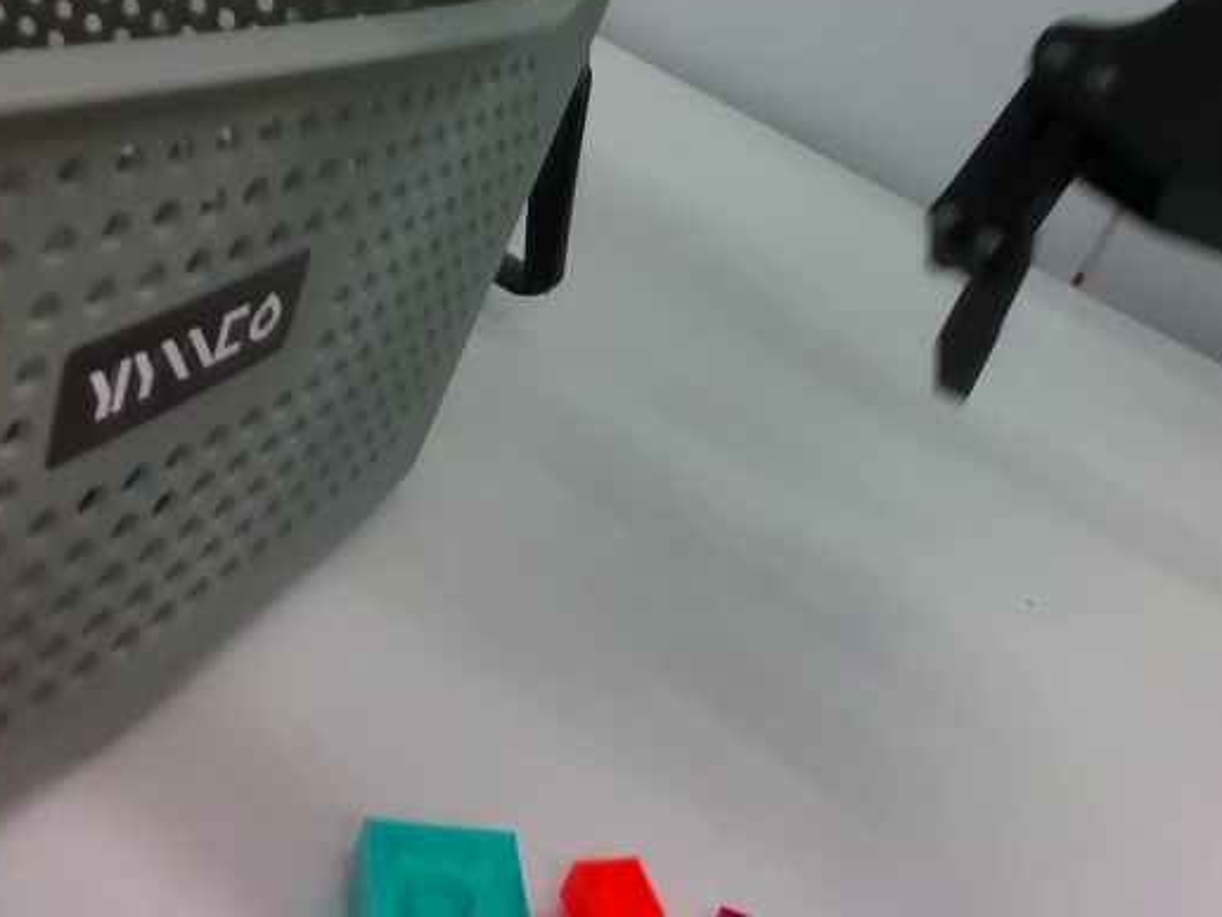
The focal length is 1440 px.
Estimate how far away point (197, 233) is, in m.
0.211
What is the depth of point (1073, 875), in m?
0.371
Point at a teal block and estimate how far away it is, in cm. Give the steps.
Position in the image: (417, 870)
Edges: (356, 868), (519, 868)
Apparent size = 519 - 356 = 163 px
Actual size ≈ 3.1 cm
Distance = focal length · actual size / apparent size = 1440 · 3.1 / 163 = 27.4 cm
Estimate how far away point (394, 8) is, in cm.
39.8
